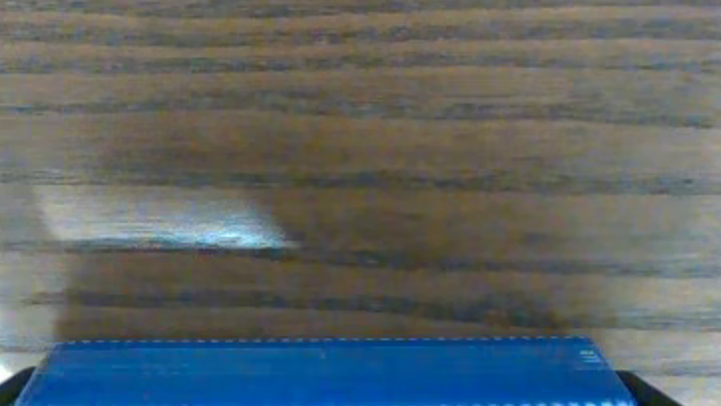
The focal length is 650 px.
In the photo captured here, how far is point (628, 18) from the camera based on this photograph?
0.273 ft

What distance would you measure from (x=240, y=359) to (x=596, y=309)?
0.174ft

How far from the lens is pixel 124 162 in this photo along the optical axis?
0.09m

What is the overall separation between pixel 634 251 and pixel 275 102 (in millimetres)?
56

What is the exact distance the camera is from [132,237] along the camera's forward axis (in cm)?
9.1

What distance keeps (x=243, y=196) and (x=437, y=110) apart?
0.03m

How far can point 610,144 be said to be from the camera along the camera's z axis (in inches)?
3.53

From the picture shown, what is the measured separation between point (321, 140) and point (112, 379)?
4.2cm

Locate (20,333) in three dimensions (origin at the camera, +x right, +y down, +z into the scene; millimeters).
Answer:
(-52, 20, 96)

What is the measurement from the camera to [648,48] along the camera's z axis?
0.278 ft

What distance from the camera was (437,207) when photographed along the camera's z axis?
9.2 centimetres

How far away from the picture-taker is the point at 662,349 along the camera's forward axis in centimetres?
10.3

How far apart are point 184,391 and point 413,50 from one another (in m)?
0.05

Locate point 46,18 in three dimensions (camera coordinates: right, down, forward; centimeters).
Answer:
(-4.0, -2.3, 7.9)

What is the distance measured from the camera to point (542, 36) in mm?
83

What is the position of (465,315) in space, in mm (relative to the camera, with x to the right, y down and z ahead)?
(15, 17, 98)

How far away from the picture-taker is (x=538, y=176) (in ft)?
0.30

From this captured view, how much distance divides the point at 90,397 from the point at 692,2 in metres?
0.09
